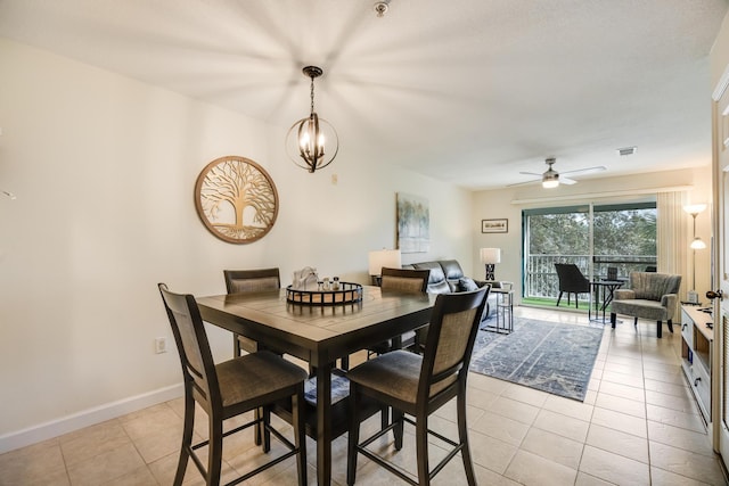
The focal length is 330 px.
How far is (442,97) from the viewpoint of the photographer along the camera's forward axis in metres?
2.65

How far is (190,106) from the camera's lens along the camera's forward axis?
2689mm

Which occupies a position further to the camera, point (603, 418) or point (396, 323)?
point (603, 418)

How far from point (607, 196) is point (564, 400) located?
4.38 metres

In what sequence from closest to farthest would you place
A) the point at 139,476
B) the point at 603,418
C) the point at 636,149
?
the point at 139,476, the point at 603,418, the point at 636,149

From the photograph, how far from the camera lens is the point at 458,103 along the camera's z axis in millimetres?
2748

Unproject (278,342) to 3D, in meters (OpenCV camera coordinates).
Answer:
(-0.35, 0.41, 1.34)

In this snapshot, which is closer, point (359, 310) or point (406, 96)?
point (359, 310)

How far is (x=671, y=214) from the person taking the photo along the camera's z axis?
5.01 m

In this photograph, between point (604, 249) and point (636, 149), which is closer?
point (636, 149)

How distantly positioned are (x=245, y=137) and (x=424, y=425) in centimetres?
277

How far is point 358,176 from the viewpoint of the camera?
4219mm

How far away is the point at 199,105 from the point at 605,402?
13.3ft

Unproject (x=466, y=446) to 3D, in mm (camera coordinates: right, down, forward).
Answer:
(487, 975, 1559)

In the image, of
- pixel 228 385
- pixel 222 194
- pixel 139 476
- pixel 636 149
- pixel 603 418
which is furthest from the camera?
pixel 636 149

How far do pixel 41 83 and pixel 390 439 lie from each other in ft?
10.3

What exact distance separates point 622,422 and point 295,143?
3610 millimetres

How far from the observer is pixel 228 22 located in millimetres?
1747

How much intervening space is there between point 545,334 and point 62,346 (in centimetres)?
500

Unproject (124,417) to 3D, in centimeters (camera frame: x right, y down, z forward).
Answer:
(-169, 123, 230)

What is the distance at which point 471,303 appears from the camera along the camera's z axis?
1385mm

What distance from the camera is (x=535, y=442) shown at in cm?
202

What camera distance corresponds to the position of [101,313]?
2.27 metres
